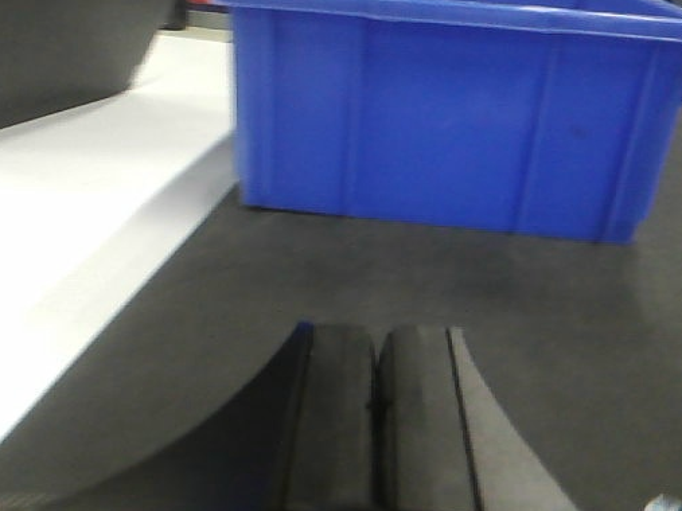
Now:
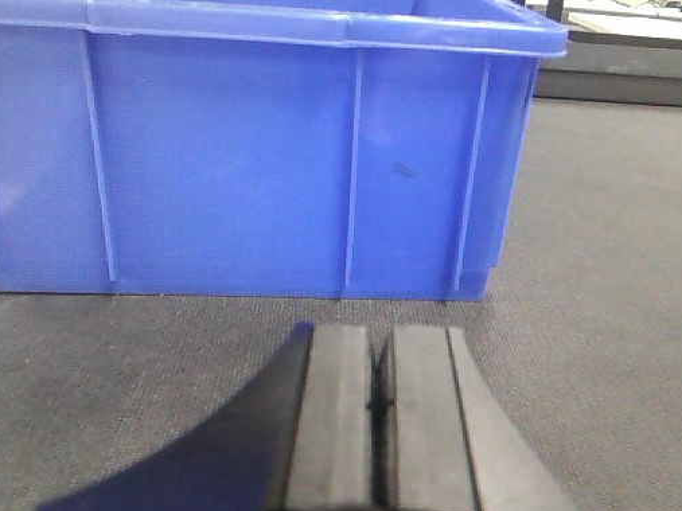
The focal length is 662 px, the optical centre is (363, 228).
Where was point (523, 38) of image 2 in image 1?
out of view
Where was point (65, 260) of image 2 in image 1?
[318, 186]
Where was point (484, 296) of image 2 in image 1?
[632, 242]
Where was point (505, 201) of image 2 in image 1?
[658, 163]
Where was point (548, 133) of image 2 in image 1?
out of view
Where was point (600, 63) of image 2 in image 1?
out of view
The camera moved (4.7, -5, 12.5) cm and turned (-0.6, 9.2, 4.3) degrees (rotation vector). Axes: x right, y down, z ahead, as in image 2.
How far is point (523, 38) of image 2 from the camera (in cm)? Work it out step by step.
Same point in image 1: out of view, so can't triangulate
Depth by eye ≈ 33.7 cm
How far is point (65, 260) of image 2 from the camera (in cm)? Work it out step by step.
Same point in image 1: (318, 186)
Lens distortion: small
Corrected for the turn = (318, 186) rotated by (0.6, -9.2, -4.3) degrees = (206, 186)
Shift in x = 206 - 65 = 141 px
Pixels from centre = 206 - 363 = -157 px
Depth = (focal length × move right - pixels from centre × move ahead) / shift = (662 × 4.7 - (-157) × 12.5) / 141 = (3111.4 - (-1962.5)) / 141 = 5073.9 / 141 = 36.0 cm
